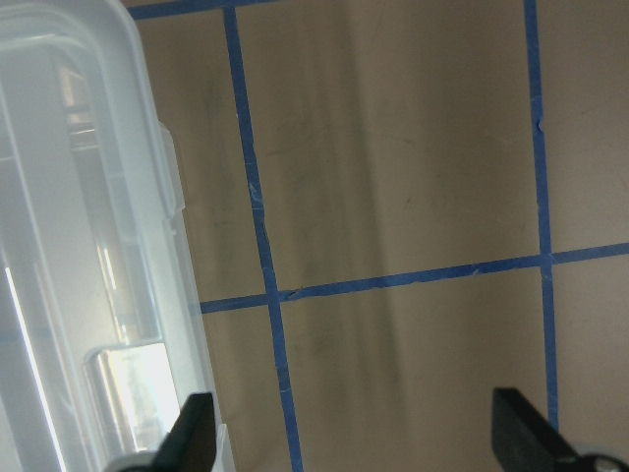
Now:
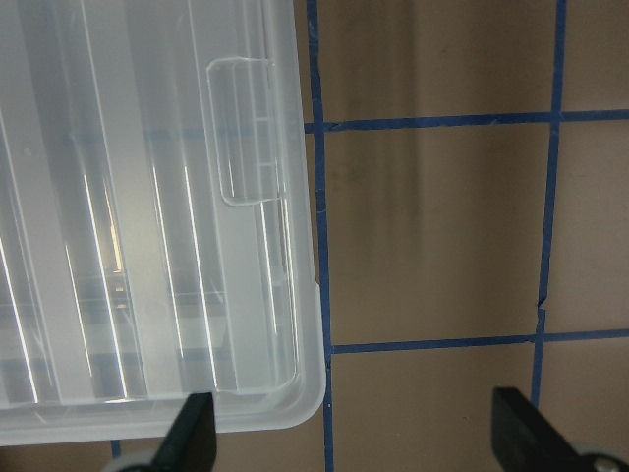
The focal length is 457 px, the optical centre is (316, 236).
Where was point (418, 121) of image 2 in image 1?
[387, 280]
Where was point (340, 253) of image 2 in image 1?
[312, 434]
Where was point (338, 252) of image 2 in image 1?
[310, 433]
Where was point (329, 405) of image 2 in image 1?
out of view
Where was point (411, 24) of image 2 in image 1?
[367, 176]
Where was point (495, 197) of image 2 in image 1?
[487, 354]
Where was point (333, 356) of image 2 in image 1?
out of view
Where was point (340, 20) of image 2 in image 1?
[286, 179]
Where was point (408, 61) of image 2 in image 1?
[368, 216]
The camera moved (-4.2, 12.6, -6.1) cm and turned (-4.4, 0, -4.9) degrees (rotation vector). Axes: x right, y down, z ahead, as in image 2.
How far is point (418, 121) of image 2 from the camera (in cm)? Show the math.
Match in image 1: (387, 280)
Lens distortion: small
Without the rotation = (387, 280) rotated by (4.4, 0, 4.9) degrees = (384, 251)
Shift in y = 251 - 121 = 130 px
Pixels from centre = 251 - 236 = 15 px
Depth = (focal length * move down - pixels from centre * move ahead) / shift = (457 * 12.6 - 15 * (-6.1)) / 130 = (5758.2 - (-91.5)) / 130 = 5849.7 / 130 = 45.0 cm
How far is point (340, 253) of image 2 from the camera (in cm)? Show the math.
Match in image 1: (312, 434)
Lens distortion: small
Without the rotation = (312, 434) rotated by (4.4, 0, 4.9) degrees = (297, 393)
Shift in y = 393 - 253 = 140 px
Pixels from centre = 393 - 236 = 157 px
Depth = (focal length * move down - pixels from centre * move ahead) / shift = (457 * 12.6 - 157 * (-6.1)) / 140 = (5758.2 - (-957.7)) / 140 = 6715.9 / 140 = 48.0 cm
